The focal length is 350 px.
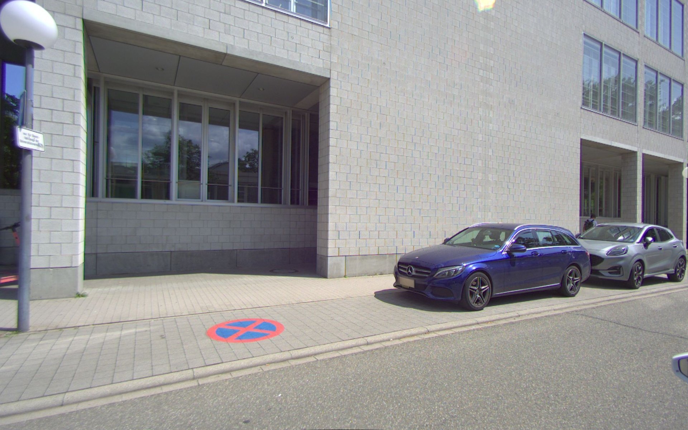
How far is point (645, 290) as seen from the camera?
8.00m

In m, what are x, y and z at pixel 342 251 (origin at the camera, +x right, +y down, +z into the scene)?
(-0.12, 0.81, 8.84)

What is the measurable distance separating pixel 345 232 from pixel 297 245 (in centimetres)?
269

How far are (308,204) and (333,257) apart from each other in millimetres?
2953

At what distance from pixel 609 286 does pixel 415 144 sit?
573 centimetres

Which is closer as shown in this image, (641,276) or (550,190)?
(641,276)

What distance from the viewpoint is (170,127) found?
9223 mm

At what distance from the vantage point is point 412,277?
6.17 meters

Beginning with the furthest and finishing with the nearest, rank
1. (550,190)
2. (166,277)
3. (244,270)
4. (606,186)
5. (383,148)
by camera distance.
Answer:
(606,186) > (550,190) > (383,148) > (244,270) > (166,277)

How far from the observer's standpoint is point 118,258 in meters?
8.71

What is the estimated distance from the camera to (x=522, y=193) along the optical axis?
12.5 m

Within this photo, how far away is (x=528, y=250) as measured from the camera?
6718 mm

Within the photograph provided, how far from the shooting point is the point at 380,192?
9.41 meters

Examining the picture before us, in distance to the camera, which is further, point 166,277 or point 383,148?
point 383,148

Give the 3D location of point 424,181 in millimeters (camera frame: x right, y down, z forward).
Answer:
(2236, -1006, 10201)

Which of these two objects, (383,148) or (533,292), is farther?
(383,148)

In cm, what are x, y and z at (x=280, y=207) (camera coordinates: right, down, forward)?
(-201, -29, 1077)

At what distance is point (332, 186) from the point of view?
867 cm

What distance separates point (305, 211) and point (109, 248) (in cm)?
524

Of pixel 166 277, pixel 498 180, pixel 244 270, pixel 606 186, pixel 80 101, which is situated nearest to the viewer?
pixel 80 101

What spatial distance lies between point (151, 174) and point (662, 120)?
79.3 ft

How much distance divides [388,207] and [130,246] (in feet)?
21.8

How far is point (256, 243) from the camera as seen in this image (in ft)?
34.2
